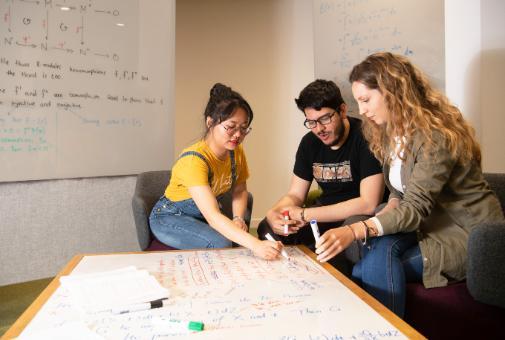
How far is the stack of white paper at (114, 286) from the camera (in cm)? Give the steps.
Opposite edges: (68, 296), (161, 284)
True size parallel to the image plane ≈ 22.7 cm
Size in the image = √((161 − 68)² + (296 − 284)²) = 94 px
Focal length ≈ 440 px
Distance = focal length × true size / size in the image = 440 × 22.7 / 94 = 106.3 cm
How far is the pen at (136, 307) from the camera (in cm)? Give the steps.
Opposite edges: (112, 311), (164, 302)
True size parallel to the image plane ≈ 11.4 cm
Size in the image = √((164 − 112)² + (311 − 302)²) = 53 px
Distance = focal length × true size / size in the image = 440 × 11.4 / 53 = 94.6 cm
